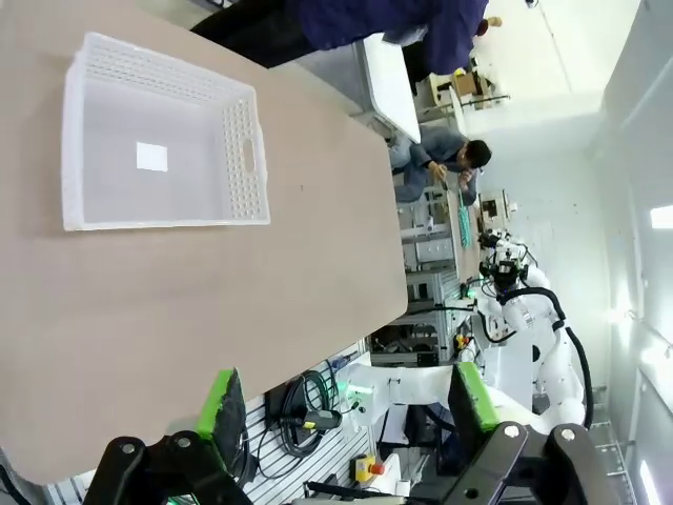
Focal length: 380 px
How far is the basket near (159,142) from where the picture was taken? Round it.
0.5m
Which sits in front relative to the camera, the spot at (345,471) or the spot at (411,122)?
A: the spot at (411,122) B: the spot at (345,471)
B
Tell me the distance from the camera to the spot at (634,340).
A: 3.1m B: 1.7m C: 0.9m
A
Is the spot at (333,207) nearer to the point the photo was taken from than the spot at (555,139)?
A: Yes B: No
A
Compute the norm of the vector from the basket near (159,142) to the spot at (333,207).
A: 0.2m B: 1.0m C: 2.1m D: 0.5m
D
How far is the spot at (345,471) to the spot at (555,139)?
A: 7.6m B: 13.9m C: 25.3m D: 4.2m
D
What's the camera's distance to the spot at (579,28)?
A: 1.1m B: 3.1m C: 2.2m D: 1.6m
B
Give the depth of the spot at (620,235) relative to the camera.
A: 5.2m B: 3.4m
B
